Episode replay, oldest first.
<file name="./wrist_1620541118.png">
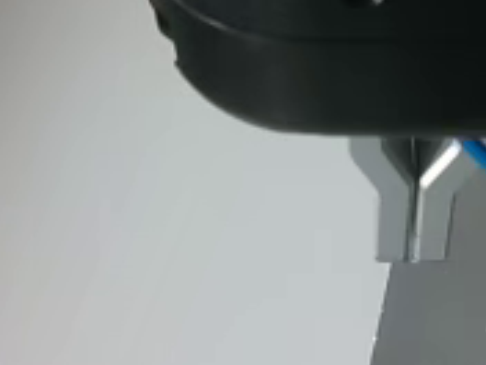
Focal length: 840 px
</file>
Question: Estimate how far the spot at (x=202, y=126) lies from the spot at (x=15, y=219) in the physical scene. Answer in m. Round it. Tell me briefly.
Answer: ~0.11 m

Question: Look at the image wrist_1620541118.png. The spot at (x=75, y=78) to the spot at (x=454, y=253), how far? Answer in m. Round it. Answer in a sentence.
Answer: They're about 0.27 m apart.

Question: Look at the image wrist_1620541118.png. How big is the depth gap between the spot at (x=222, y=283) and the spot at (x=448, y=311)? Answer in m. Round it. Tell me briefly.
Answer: Roughly 0.05 m farther from the camera.

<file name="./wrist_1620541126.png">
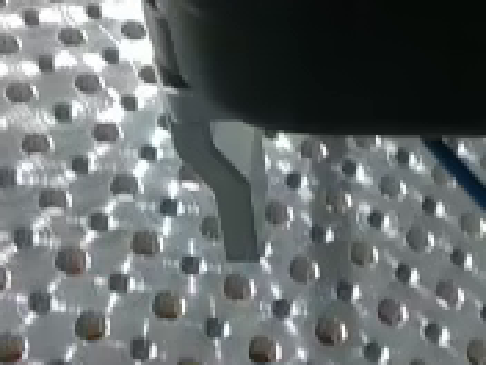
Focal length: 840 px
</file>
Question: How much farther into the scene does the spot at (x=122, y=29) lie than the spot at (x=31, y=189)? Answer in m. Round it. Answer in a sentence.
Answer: The spot at (x=122, y=29) sits 0.04 m further back.

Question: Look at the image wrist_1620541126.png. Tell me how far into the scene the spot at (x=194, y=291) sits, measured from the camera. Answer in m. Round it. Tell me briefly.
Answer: Roughly 0.23 m.

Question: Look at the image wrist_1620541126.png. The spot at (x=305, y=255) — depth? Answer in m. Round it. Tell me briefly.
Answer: Looks like 0.25 m.

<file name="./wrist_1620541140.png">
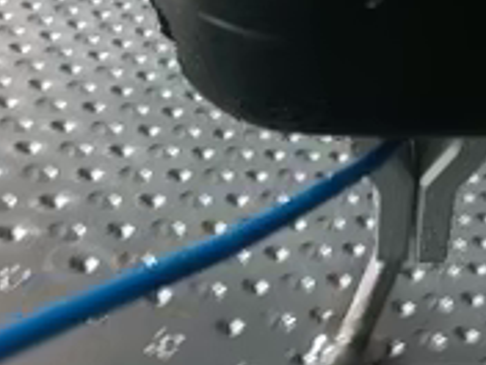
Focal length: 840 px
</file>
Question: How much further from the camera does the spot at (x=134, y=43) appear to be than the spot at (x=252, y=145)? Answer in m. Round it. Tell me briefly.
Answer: Roughly 0.05 m farther from the camera.

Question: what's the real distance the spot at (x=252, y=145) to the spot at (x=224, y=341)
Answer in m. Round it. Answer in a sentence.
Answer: They're about 0.11 m apart.

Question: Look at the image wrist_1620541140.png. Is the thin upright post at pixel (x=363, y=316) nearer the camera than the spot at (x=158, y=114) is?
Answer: yes

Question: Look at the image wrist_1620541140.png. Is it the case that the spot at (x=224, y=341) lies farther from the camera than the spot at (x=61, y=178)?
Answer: no

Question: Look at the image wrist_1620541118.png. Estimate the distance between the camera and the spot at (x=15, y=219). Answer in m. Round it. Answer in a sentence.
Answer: It's 0.47 m away.

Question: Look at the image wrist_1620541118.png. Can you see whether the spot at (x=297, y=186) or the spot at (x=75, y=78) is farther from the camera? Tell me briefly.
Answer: The spot at (x=75, y=78), I'd say.

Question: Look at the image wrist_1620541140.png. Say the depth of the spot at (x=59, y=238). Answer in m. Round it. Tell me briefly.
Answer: 0.23 m from the camera.

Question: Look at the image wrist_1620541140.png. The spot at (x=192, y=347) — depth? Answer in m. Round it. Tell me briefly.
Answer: About 0.20 m from the camera.

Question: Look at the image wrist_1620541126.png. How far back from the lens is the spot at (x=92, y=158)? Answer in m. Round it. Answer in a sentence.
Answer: It's 0.26 m away.

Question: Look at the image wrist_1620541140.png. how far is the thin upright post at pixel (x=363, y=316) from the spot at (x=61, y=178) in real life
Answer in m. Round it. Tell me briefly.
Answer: Roughly 0.10 m in a straight line.

